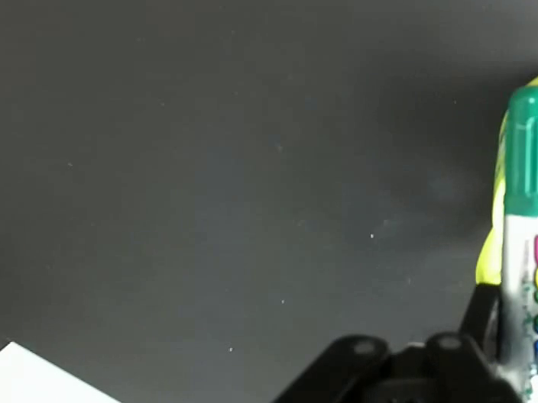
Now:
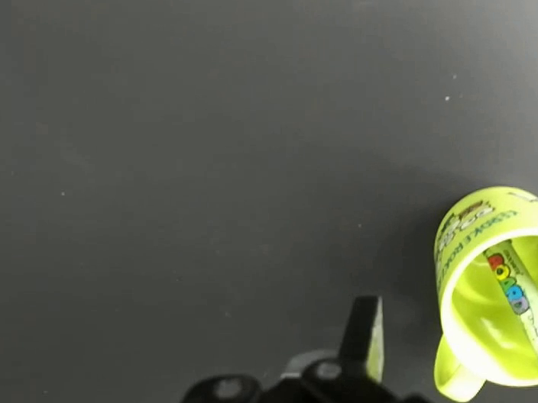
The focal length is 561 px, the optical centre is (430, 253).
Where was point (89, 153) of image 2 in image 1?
out of view
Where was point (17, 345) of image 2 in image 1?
[52, 102]
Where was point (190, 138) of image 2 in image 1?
out of view
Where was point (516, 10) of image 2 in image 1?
out of view
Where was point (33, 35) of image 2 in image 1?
out of view
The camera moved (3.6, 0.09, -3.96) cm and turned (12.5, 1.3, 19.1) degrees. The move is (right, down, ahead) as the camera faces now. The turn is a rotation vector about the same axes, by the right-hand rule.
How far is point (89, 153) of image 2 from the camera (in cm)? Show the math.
In image 1: out of view, so can't triangulate
Depth ≈ 33.7 cm
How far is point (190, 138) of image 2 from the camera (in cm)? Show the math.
In image 1: out of view, so can't triangulate
Depth ≈ 33.7 cm
